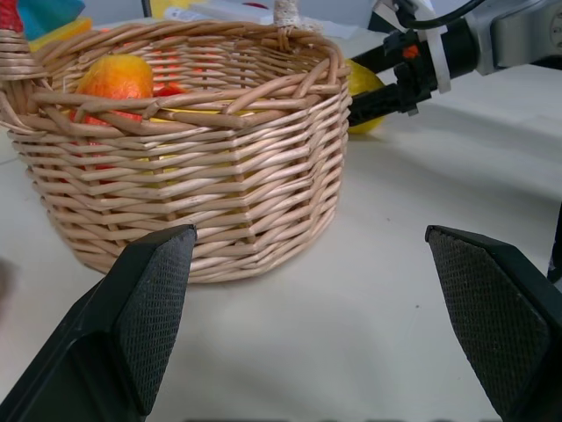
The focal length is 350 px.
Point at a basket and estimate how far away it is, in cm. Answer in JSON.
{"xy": [220, 202], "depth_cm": 16.0}
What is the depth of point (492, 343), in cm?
7.3
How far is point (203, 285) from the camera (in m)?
0.197
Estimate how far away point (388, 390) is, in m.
0.156
